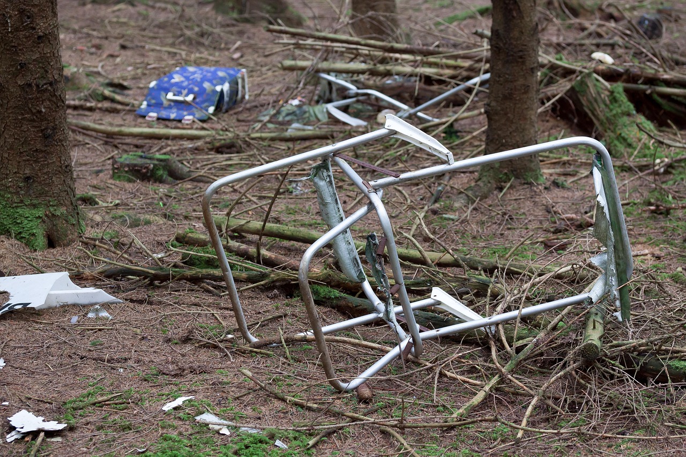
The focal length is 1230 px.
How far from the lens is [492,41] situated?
976cm

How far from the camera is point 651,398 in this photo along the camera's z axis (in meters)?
5.09

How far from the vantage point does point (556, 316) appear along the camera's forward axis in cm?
591

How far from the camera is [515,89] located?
31.6 feet

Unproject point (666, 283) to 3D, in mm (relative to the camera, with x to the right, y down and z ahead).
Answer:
(1664, 284, 6336)

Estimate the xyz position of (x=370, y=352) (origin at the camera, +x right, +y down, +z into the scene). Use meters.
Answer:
(0.13, 0.60, 5.91)

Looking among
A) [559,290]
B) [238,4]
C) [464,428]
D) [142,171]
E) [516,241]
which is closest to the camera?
[464,428]

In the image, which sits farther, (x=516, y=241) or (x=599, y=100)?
(x=599, y=100)

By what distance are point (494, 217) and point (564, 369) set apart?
416 cm

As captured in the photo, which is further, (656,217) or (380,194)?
(656,217)

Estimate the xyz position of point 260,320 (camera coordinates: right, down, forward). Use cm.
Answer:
(-44, 48, 647)

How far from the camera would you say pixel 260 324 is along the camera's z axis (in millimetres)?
6453

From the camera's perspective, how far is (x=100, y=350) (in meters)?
5.87

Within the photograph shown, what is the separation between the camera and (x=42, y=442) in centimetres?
451

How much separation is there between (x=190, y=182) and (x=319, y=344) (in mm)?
6378

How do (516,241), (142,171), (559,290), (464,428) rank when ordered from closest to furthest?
(464,428), (559,290), (516,241), (142,171)

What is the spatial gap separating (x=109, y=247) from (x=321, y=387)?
287cm

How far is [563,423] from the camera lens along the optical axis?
4883 millimetres

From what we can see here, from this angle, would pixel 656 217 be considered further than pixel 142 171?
No

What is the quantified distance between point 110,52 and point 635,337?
52.0 feet

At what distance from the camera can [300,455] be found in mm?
4512

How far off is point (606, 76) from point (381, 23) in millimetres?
5670

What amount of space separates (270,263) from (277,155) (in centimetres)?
463
